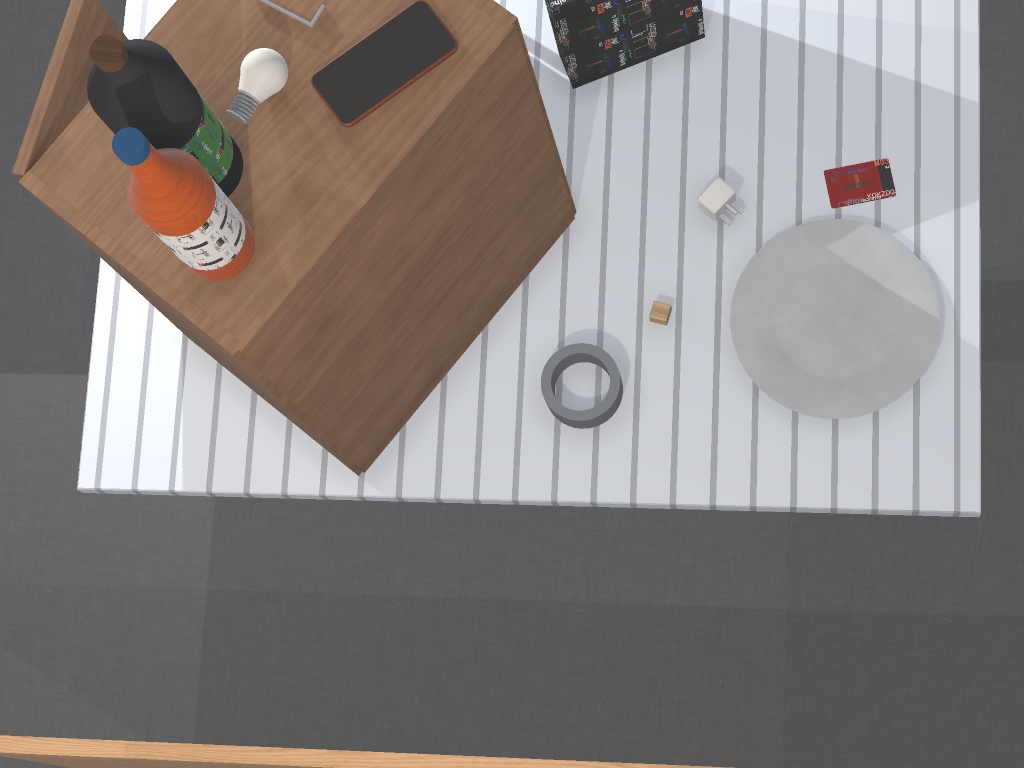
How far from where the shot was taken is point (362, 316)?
2282mm

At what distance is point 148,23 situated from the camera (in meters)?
2.861

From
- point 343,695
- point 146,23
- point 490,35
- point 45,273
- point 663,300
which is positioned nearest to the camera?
point 490,35

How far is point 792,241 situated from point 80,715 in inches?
64.77

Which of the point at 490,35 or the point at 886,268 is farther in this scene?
the point at 886,268

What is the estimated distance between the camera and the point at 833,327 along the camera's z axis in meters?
2.629

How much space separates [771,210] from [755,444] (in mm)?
315

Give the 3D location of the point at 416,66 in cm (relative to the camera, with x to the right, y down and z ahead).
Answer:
(-9.8, -32.6, 209.6)

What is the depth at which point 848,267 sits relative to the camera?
2.646 m

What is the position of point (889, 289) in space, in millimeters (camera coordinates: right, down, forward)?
(487, -122, 2630)

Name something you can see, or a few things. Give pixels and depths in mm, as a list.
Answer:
- block (660, 313): 2643 mm
- bottle (185, 207): 1888 mm

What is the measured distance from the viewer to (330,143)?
2097 millimetres

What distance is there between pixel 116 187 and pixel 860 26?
1103mm

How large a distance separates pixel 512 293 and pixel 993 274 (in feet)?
3.950

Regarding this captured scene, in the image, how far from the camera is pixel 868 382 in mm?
2601

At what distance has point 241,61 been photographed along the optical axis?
2131 mm

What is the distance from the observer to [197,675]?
11.710 feet

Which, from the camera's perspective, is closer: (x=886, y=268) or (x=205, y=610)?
(x=886, y=268)
